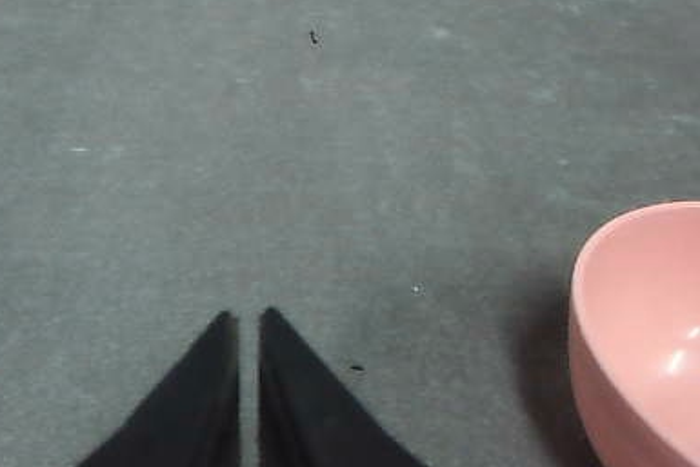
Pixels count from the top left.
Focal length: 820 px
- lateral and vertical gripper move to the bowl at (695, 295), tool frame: Right 14.0 cm, then down 6.8 cm.
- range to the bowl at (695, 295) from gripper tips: 20.0 cm.
